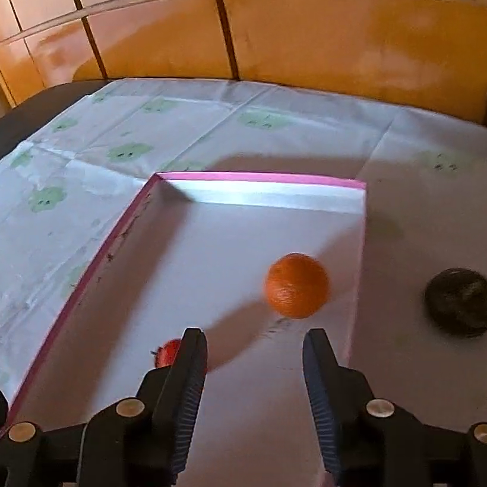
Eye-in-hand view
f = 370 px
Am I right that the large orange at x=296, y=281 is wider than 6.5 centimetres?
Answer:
no
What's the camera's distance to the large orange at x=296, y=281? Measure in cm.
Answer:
21 centimetres
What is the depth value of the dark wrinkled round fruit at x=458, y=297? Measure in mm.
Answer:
195 millimetres
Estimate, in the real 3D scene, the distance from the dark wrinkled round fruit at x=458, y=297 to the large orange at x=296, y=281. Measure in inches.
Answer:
4 inches
